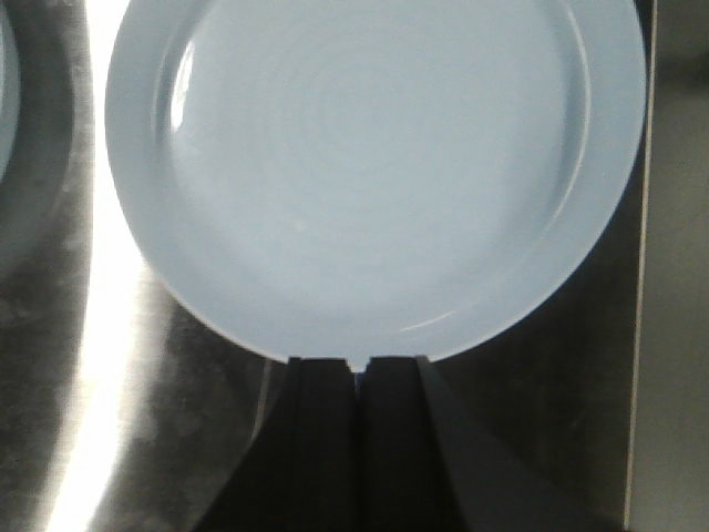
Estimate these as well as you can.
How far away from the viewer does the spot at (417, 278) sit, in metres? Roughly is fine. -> In this image, the depth of the spot at (417, 278) is roughly 0.20 m.
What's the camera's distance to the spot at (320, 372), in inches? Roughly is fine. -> The spot at (320, 372) appears at a camera distance of 4 in.
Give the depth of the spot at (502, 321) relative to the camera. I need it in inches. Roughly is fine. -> The range from the camera to the spot at (502, 321) is 8 in.
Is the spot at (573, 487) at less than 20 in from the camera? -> yes
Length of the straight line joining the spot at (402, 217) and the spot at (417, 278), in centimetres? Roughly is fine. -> As the crow flies, the spot at (402, 217) to the spot at (417, 278) is 2 cm.
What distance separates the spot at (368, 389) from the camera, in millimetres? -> The estimated depth of the spot at (368, 389) from the camera is 98 mm.
